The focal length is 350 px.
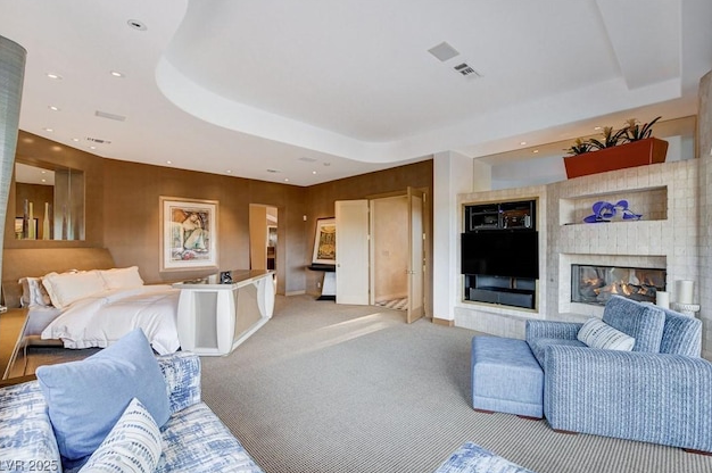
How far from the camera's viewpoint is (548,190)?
498cm

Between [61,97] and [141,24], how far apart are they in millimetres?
1895

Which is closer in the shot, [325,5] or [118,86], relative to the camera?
[325,5]

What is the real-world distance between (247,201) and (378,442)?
6.61 m

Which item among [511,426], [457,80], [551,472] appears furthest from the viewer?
[457,80]

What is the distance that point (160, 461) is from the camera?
1.46 metres

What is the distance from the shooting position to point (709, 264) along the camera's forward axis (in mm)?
3405

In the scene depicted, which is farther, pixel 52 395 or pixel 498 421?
pixel 498 421

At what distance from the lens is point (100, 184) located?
19.9 ft

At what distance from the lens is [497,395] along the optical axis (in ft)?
9.26

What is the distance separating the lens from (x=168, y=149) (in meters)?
5.59

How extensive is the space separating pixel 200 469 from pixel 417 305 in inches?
202

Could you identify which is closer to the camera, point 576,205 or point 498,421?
point 498,421

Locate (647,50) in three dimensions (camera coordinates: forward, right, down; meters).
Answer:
(3.23, 2.72, -1.74)

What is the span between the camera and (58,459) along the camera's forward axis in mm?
1316

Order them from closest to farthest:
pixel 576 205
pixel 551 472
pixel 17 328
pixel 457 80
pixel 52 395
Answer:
pixel 52 395
pixel 551 472
pixel 17 328
pixel 457 80
pixel 576 205

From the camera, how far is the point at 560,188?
15.8ft

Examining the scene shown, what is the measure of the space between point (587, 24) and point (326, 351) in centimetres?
431

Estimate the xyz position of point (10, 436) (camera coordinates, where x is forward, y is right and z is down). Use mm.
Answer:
(1300, -1289, 745)

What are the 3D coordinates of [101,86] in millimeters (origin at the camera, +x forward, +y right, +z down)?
(3384, -2475, -1457)

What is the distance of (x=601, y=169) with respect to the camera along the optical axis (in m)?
4.38

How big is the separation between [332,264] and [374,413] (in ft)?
18.6

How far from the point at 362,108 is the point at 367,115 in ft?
0.92
